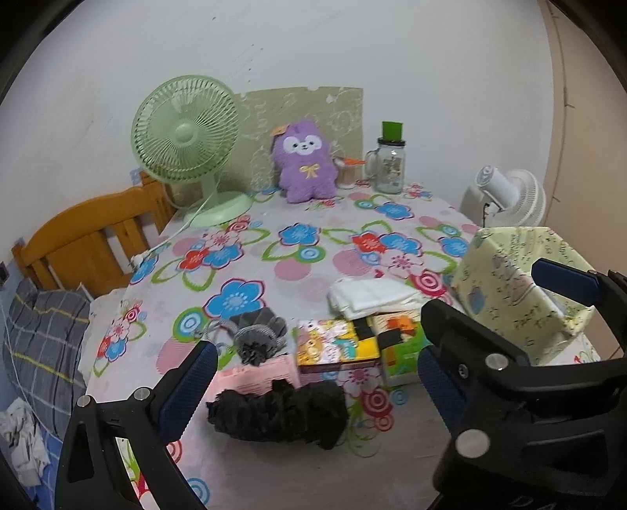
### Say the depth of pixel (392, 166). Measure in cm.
I'd estimate 52.8 cm.

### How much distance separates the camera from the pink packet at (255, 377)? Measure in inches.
About 8.0 in.

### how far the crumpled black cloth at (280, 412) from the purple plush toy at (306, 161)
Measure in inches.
19.7 in or so.

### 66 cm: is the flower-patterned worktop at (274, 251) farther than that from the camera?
No.

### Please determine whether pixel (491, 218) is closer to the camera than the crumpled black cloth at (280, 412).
No.

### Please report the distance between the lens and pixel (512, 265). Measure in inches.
6.8 in or so.

